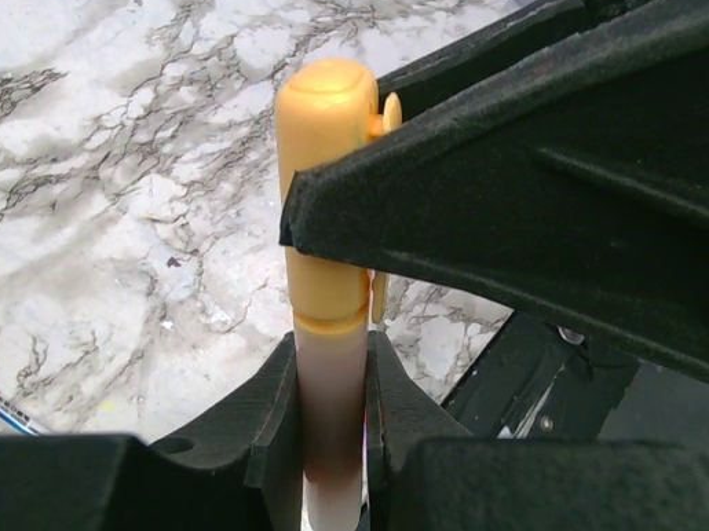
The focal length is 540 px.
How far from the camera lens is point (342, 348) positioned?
0.100m

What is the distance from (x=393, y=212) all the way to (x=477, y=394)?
0.384 metres

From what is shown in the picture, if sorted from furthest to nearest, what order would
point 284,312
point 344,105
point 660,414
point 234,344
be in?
point 660,414
point 284,312
point 234,344
point 344,105

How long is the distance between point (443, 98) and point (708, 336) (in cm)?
6.0

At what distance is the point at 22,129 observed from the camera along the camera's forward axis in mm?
377

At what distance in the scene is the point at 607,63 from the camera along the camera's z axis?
6.7 centimetres

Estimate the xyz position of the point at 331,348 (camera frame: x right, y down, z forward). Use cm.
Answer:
(-0.4, 1.5, 9.9)

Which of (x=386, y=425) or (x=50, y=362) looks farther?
(x=50, y=362)

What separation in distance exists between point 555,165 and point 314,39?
1.667ft

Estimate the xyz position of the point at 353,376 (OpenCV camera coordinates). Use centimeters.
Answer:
(0.0, 2.2, 10.7)

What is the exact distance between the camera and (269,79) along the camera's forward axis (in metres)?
0.487

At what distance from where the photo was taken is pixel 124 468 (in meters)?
0.033

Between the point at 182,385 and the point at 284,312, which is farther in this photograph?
the point at 284,312

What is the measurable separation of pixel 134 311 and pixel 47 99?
174 millimetres

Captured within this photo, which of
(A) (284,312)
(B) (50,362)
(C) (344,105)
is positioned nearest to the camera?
(C) (344,105)

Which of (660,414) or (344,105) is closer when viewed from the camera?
(344,105)

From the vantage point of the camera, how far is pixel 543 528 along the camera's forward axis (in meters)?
0.030

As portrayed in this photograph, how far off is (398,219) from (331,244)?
0.036 feet

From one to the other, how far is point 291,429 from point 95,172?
36.2 centimetres

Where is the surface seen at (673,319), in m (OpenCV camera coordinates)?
(0.054, 0.009, 0.089)

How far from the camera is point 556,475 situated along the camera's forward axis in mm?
32

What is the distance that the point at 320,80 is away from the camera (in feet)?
0.265

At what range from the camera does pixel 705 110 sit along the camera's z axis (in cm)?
6.9
